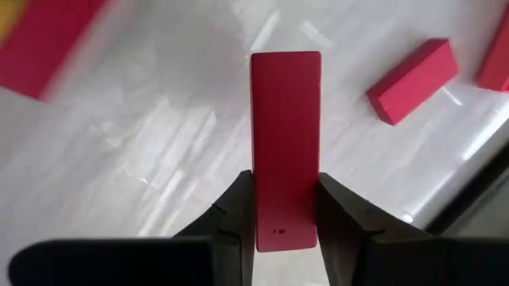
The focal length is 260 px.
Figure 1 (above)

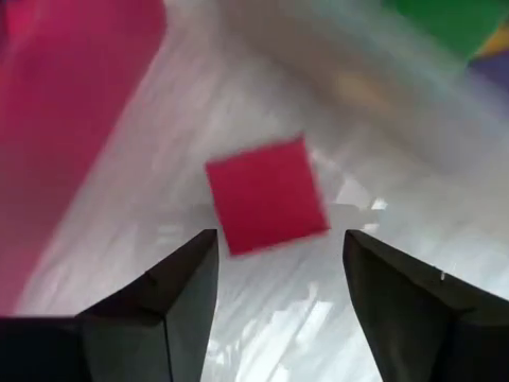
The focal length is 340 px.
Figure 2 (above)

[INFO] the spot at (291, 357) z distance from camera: 134 millimetres
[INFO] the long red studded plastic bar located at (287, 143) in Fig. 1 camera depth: 92 millimetres
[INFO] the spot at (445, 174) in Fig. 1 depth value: 248 millimetres
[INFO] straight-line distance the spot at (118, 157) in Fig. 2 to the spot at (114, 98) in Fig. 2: 24 millimetres
